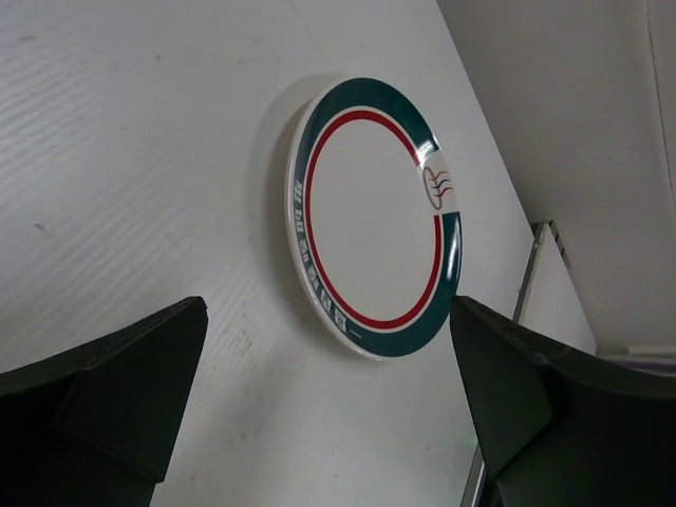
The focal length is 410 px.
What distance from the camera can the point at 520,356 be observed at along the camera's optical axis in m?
0.09

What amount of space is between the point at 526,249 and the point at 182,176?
43.0 centimetres

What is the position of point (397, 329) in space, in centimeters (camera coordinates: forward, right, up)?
(26.6, 3.6, -4.5)

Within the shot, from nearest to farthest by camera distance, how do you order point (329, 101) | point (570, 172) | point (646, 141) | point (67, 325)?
point (67, 325)
point (329, 101)
point (646, 141)
point (570, 172)

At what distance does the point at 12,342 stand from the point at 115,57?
4.29 inches

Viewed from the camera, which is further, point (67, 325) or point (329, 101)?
point (329, 101)

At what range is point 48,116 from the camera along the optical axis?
140 mm

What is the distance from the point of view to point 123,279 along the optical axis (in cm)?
15.4

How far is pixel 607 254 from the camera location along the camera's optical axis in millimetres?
549

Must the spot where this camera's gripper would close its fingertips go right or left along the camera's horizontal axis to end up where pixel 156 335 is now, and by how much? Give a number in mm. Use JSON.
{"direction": "left", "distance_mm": 43}

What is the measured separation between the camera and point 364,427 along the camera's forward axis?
25.0 cm

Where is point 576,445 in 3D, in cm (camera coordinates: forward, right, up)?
(6.8, 3.9, -3.1)

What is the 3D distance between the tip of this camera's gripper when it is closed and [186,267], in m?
0.07

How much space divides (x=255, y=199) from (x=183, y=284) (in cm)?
5.5

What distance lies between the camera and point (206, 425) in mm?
173

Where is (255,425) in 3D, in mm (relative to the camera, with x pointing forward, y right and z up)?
(192, -40, -77)

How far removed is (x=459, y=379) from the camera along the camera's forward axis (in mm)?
342

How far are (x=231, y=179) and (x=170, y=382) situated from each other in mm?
105

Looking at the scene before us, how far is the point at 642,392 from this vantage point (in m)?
0.06

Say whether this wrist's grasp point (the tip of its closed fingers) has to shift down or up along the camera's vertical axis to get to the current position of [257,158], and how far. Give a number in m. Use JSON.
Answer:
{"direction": "up", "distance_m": 0.066}

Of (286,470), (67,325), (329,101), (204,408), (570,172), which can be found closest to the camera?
(67,325)

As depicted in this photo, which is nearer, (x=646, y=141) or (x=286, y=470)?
(x=286, y=470)

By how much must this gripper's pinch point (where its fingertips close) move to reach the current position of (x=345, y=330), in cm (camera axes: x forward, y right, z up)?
(7.2, 0.8, -2.2)

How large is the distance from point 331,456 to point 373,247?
124 mm

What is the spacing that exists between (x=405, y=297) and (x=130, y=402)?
20.7cm

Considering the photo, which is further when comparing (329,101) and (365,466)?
(365,466)

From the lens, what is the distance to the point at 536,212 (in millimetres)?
549
